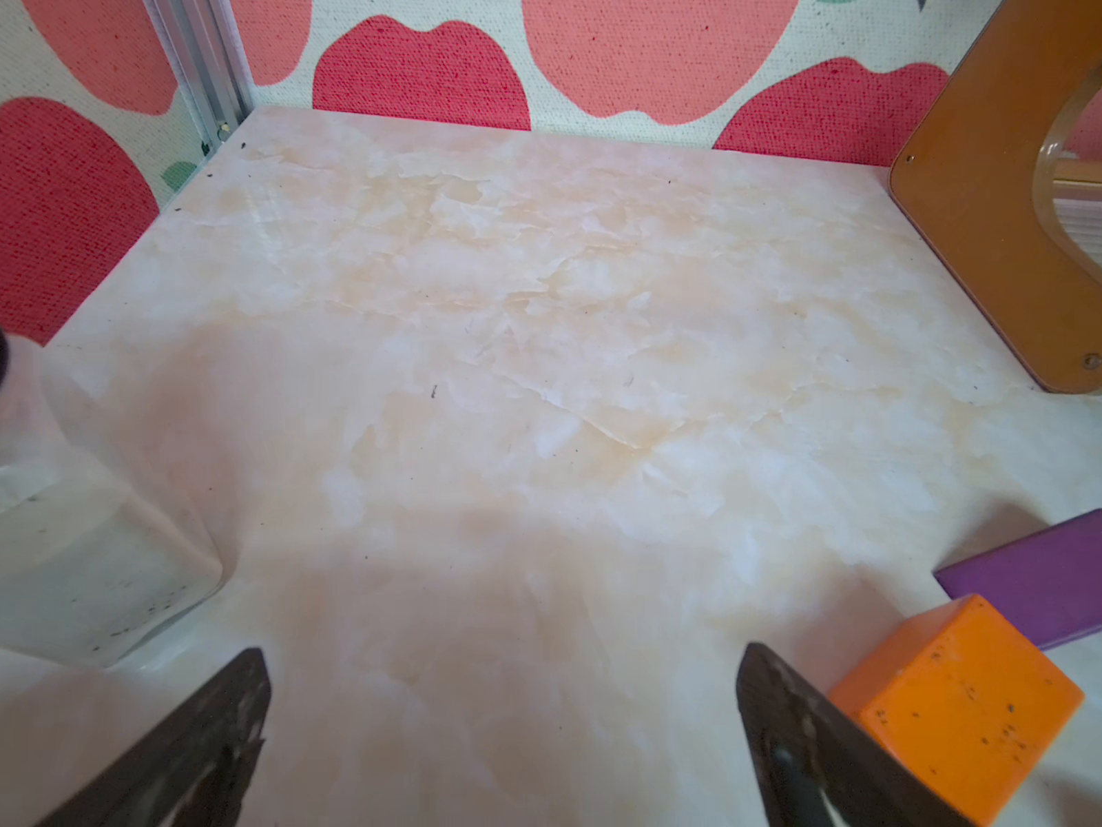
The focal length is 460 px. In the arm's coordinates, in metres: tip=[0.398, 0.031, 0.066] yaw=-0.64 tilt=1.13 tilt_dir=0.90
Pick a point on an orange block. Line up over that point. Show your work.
Orange block: at (957, 693)
Going straight down, the gripper lands at: (489, 704)
Gap right in the picture ≈ 0.123 m
Gap up in the picture ≈ -0.001 m
Picture right, in the arm's axes = (cos(yaw), sin(yaw)) = (cos(-0.64), sin(-0.64)) = (0.802, -0.597)
Picture up, in the arm's axes = (-sin(yaw), cos(yaw)) = (0.597, 0.802)
Move = gap right * picture right + gap up * picture up = 0.123 * (0.802, -0.597) + (-0.001) * (0.597, 0.802) = (0.098, -0.074) m
Target = tip + move = (0.398, 0.031) + (0.098, -0.074) = (0.496, -0.043) m
Length of the move = sqrt(0.098^2 + (-0.074)^2) = 0.123 m
Lined up already (within 0.02 m)? 0.123 >= 0.02, so no
